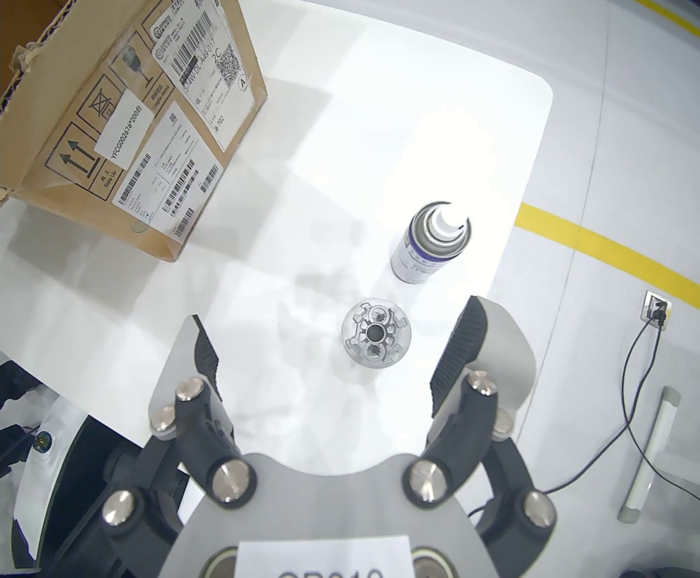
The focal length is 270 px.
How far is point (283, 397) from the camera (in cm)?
28.1
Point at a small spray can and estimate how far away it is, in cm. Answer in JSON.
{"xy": [438, 233], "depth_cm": 18.0}
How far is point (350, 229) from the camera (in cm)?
29.7
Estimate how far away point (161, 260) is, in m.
0.302
